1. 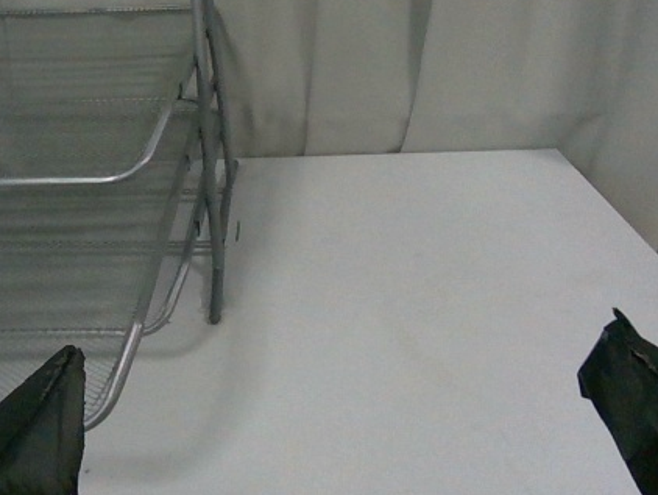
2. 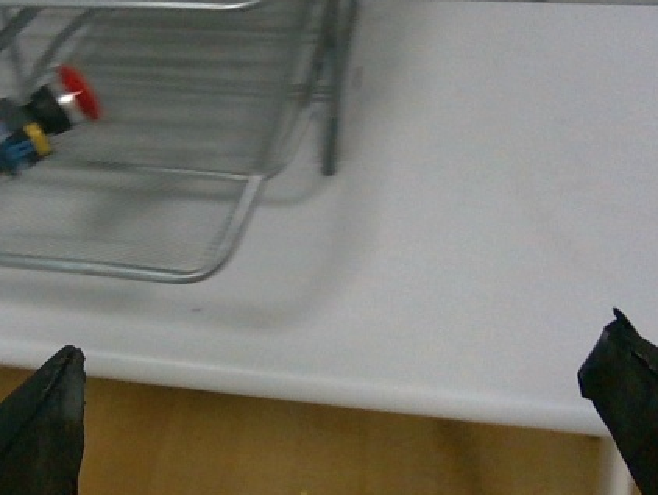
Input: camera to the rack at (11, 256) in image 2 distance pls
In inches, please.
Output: It's 11.5 in away.
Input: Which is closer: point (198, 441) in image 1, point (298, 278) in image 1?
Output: The closer one is point (198, 441) in image 1.
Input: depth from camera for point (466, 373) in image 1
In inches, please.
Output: About 18.5 in.
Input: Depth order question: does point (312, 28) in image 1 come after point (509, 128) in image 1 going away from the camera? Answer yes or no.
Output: no
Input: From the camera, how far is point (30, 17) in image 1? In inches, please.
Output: Roughly 23.5 in from the viewpoint.
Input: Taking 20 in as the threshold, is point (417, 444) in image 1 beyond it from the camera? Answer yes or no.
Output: no
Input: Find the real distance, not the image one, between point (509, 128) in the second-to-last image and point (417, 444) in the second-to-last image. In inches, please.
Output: Estimated: 17.9 in.
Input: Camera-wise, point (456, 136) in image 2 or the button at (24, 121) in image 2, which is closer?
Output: The button at (24, 121) in image 2 sits closer.
